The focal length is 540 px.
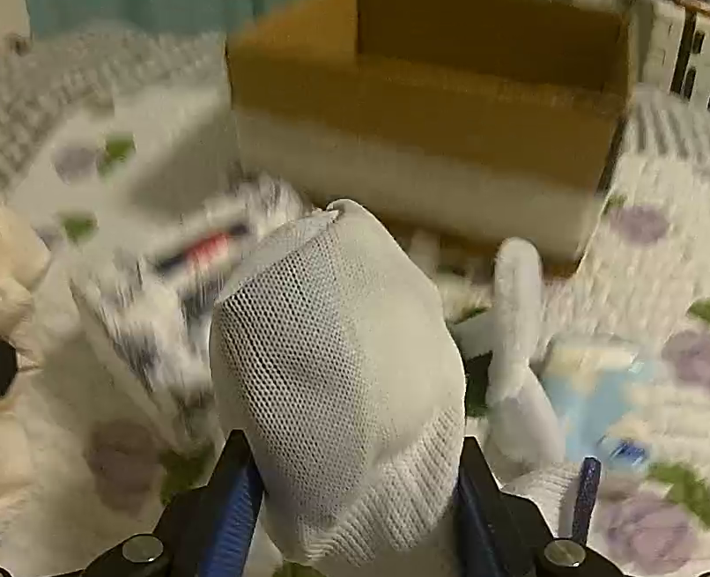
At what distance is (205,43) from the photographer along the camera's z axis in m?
0.595

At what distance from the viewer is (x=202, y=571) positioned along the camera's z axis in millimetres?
67

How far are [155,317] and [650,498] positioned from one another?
221 millimetres

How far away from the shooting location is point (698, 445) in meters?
0.218

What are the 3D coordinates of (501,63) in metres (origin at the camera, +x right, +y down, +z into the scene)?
(0.114, -0.176, 0.389)

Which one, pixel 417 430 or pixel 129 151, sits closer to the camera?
pixel 417 430

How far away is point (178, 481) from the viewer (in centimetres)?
22.4

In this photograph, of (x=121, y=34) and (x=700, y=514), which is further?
(x=121, y=34)

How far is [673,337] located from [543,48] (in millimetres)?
237

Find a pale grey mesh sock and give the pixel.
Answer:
(346,368)

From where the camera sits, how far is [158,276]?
20.9 centimetres

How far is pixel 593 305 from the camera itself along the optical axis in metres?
0.282

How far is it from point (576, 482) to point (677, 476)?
122 millimetres

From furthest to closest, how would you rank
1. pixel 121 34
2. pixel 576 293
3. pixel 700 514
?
pixel 121 34, pixel 576 293, pixel 700 514

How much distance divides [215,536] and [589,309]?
25.7 cm

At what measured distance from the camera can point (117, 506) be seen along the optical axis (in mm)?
220

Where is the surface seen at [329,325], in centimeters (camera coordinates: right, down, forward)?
(-0.4, 0.6, 8.6)

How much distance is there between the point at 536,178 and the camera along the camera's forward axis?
0.253 meters
